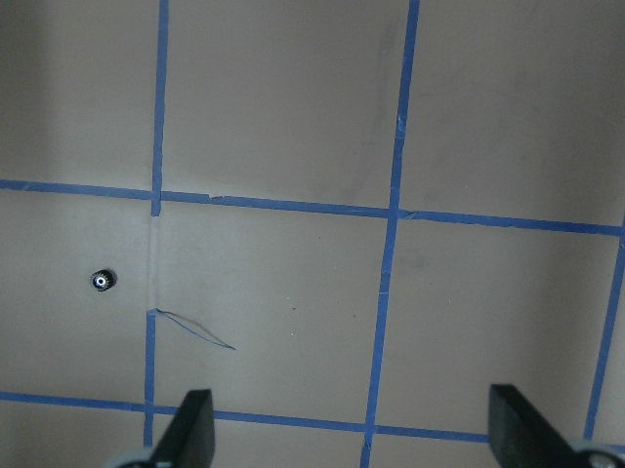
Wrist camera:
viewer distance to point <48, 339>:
19.5 in
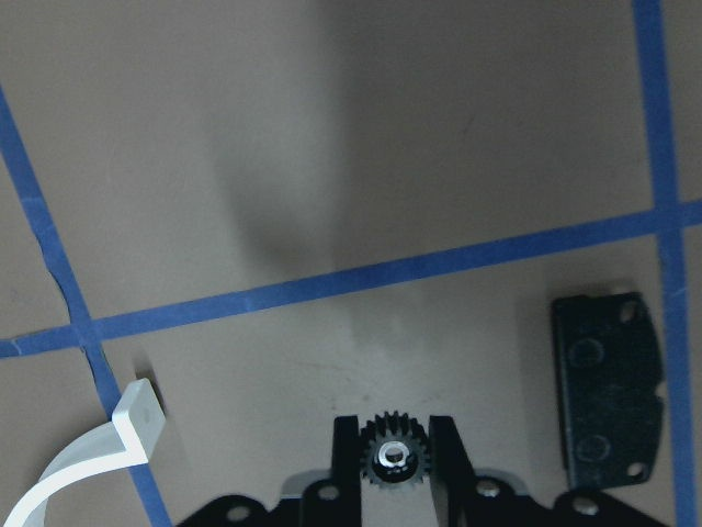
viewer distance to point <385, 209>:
7.1 in
